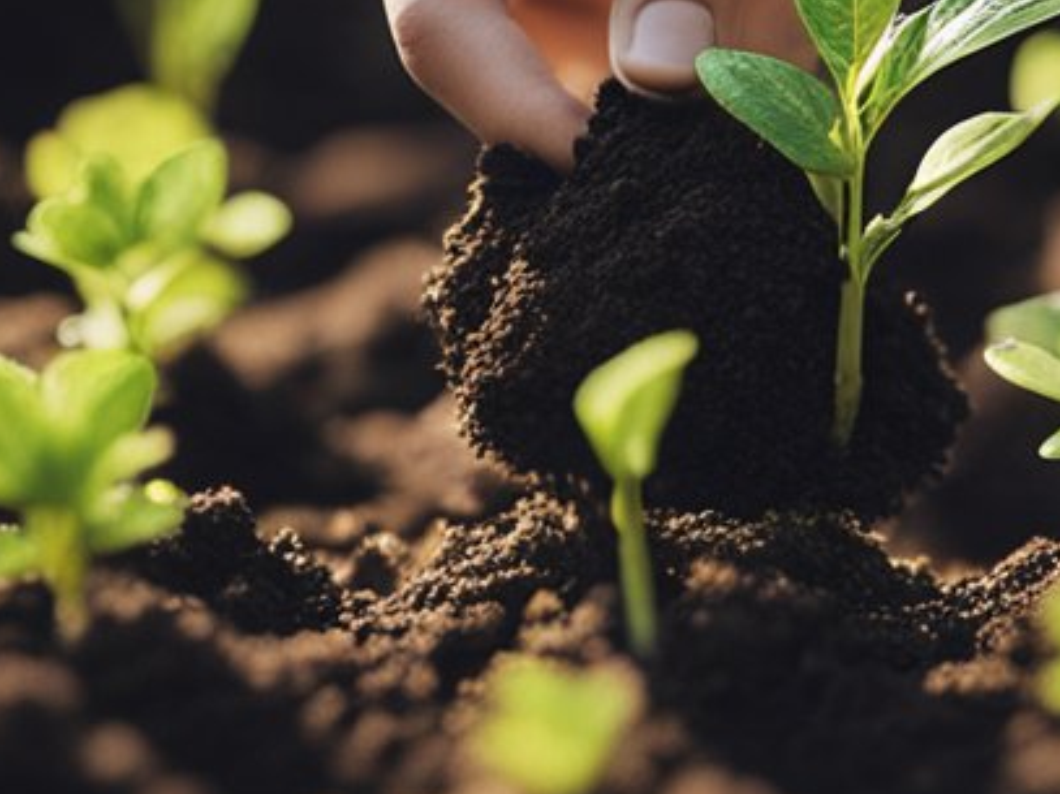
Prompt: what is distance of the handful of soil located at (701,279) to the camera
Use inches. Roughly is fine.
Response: 30 in

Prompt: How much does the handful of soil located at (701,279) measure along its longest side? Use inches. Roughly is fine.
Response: 4 in

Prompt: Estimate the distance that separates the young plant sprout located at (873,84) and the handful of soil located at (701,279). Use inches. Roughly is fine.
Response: 2 in

